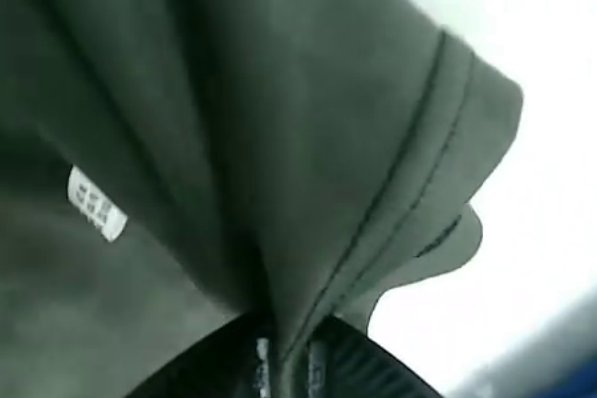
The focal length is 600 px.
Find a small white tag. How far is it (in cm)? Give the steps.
Pixel: (96, 203)
Opposite edges: (68, 179), (121, 233)
Apparent span = √((121 - 68)² + (233 - 179)²) = 76 px
Actual span ≈ 1.9 cm
Depth = focal length × actual span / apparent span = 600 × 1.9 / 76 = 15.0 cm
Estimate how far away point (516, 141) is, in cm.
14.5
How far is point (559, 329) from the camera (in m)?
0.173
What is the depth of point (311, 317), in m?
0.132
